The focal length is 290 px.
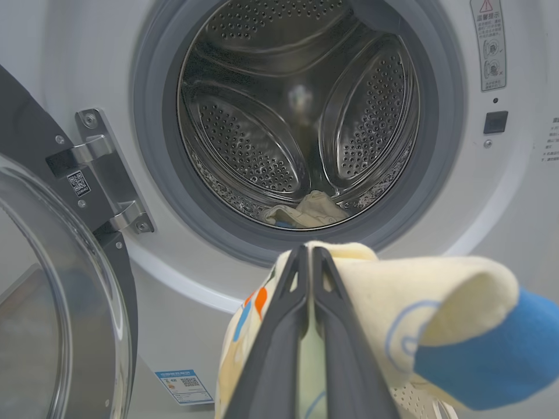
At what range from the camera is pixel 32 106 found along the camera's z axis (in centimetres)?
23.1

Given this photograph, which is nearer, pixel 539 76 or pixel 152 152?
pixel 539 76

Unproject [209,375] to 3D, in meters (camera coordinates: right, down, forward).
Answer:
(-0.112, 0.268, 0.453)

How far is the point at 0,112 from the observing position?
0.208 meters

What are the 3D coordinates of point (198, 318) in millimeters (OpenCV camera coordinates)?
(-110, 149, 393)

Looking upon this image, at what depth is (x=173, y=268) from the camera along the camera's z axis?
0.366 metres

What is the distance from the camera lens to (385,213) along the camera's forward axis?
295 mm

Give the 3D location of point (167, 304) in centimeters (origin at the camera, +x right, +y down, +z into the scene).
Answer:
(-14.9, 12.8, 38.7)

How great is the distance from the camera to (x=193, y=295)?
1.219 ft

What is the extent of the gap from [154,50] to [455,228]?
340 mm

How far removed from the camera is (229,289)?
1.224 feet

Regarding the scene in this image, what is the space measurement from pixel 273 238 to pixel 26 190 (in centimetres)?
22.5

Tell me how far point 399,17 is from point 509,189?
0.188m

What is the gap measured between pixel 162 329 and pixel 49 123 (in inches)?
11.67

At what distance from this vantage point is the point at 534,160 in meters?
0.234

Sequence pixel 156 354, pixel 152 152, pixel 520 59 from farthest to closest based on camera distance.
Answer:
pixel 156 354, pixel 152 152, pixel 520 59

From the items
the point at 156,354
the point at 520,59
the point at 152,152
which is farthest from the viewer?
the point at 156,354

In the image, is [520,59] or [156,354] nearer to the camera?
[520,59]

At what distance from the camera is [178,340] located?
0.420 m

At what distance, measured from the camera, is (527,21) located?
0.187 metres

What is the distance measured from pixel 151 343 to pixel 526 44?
0.548 m

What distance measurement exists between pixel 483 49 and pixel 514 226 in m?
0.173

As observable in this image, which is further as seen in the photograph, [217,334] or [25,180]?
[217,334]
